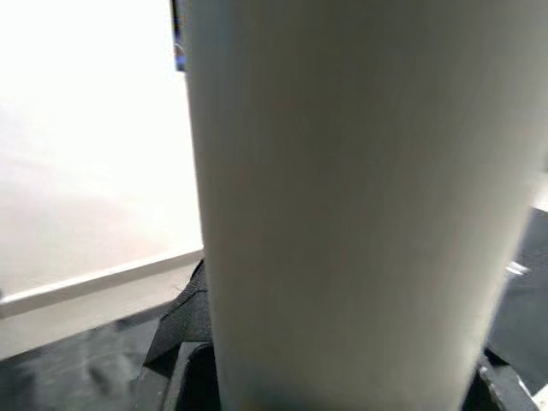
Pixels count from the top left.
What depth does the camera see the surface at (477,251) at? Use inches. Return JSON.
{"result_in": 1.9}
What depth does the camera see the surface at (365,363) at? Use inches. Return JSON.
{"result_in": 2.2}
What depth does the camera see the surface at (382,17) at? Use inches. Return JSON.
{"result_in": 1.5}
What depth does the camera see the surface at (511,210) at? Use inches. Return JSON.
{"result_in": 1.9}
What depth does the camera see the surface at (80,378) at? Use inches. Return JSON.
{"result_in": 10.7}
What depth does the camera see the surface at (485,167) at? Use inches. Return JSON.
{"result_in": 1.7}
